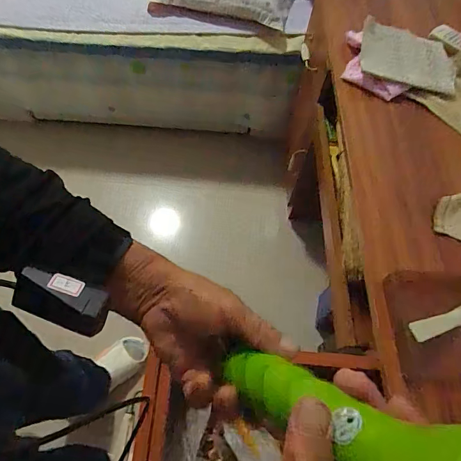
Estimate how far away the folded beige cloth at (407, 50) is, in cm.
75.2
